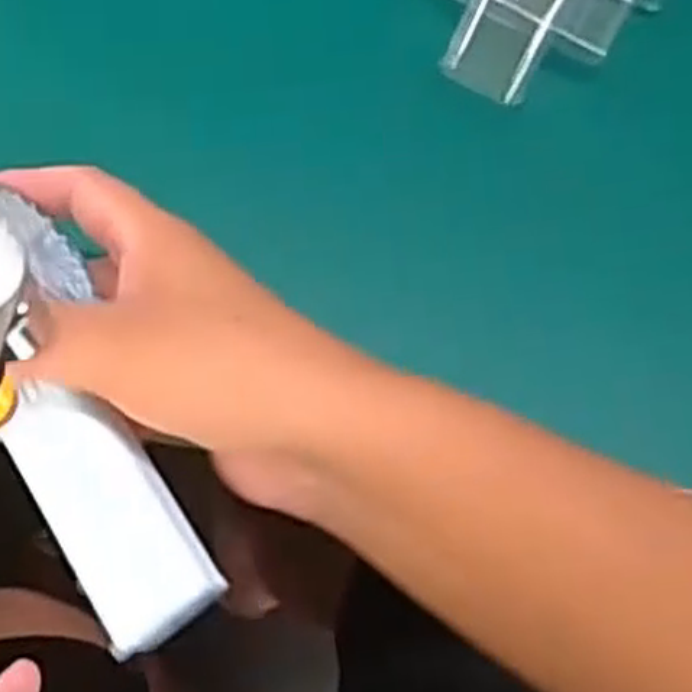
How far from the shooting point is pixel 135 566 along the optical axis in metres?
0.317

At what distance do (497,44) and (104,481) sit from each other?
0.836 feet

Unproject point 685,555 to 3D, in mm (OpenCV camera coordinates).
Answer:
(91, 54, 302)

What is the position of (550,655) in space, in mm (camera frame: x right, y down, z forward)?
(56, 84, 313)

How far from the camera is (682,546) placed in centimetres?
30.4

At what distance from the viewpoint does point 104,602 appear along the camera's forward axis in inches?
12.34

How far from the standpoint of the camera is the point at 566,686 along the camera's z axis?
320mm

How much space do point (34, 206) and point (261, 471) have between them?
12.4cm

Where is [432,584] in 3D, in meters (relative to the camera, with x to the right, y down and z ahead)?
(0.024, 0.067, 0.322)

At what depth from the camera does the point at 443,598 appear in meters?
0.323

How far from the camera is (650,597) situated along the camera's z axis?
0.971 ft

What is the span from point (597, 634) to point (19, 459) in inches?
6.78

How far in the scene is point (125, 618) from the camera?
31.2 centimetres

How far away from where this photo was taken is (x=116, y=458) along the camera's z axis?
324mm

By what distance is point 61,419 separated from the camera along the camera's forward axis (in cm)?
32.5
